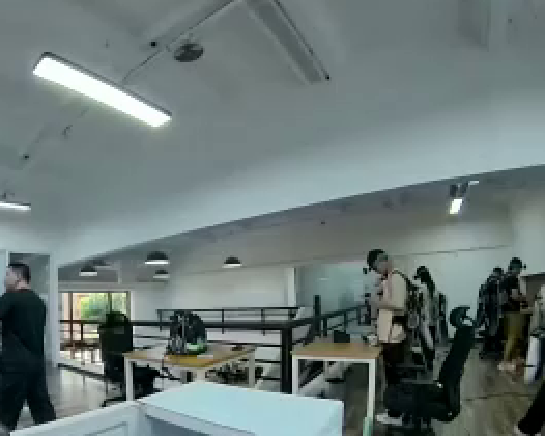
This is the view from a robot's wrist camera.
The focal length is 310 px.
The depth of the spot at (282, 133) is 3.45 meters.
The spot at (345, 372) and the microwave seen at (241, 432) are 4.25 meters apart.
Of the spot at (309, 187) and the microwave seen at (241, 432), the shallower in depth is the microwave seen at (241, 432).
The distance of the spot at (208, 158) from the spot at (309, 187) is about 1.30 meters.
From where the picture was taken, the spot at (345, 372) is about 4.25 meters away.
